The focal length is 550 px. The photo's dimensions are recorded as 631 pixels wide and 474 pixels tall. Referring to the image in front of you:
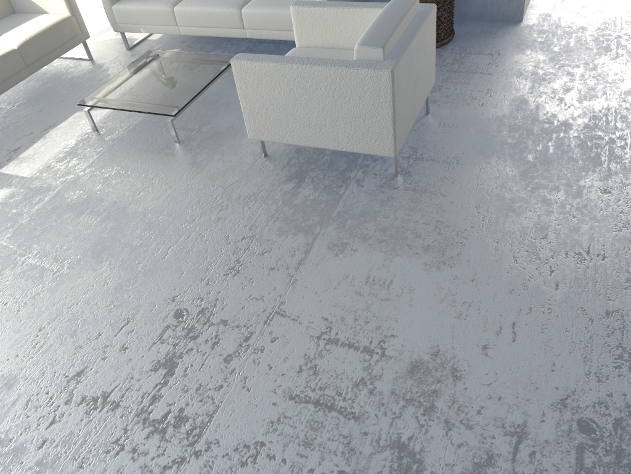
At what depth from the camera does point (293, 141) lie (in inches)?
108

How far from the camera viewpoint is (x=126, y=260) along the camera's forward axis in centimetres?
251

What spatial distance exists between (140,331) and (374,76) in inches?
56.4

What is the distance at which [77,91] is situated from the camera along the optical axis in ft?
13.0

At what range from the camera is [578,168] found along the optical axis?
259cm

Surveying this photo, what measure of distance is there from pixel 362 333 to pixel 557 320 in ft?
2.31

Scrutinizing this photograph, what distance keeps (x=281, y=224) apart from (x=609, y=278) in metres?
1.38

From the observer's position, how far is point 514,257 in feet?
7.30

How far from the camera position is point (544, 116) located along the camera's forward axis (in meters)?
2.95

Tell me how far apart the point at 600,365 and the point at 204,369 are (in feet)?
4.50

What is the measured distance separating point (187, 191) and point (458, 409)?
1.76 m

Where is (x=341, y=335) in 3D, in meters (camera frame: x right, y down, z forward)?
(0.10, 0.37, 2.04)

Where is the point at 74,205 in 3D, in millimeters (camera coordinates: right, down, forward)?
(-1275, -168, 2895)

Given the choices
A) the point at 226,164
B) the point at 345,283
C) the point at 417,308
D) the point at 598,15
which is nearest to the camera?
the point at 417,308

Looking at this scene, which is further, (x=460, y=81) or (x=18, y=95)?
(x=18, y=95)

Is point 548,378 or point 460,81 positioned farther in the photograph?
point 460,81

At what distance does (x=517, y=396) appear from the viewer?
5.82ft

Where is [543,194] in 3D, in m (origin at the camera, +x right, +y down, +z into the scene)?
(1.04, -0.19, 2.49)

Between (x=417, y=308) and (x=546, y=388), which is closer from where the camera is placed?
(x=546, y=388)

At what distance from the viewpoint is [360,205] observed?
8.50 ft

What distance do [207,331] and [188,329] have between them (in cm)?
8

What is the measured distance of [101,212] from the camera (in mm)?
2816

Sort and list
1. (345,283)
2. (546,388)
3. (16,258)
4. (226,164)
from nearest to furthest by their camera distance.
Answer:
(546,388), (345,283), (16,258), (226,164)
